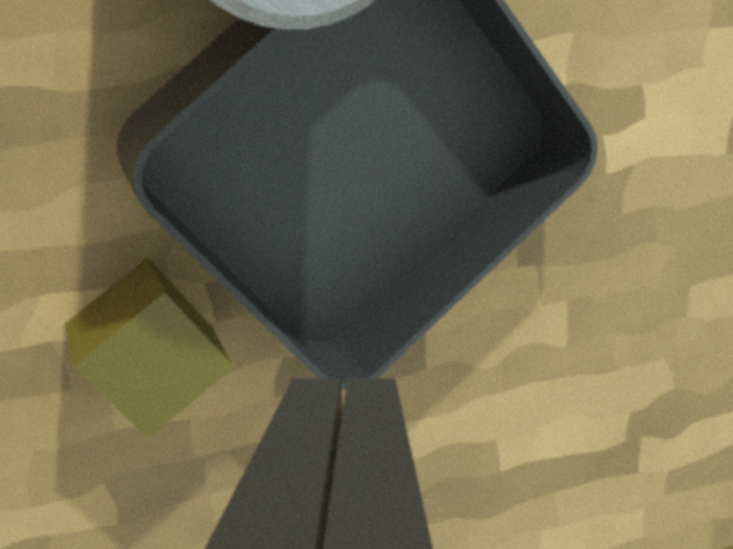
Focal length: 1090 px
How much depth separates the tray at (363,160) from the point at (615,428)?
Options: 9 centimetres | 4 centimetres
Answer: 9 centimetres
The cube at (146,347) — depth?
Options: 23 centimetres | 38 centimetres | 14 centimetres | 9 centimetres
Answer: 38 centimetres
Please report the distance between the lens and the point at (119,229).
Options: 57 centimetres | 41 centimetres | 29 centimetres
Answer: 41 centimetres
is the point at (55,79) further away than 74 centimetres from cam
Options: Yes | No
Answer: No
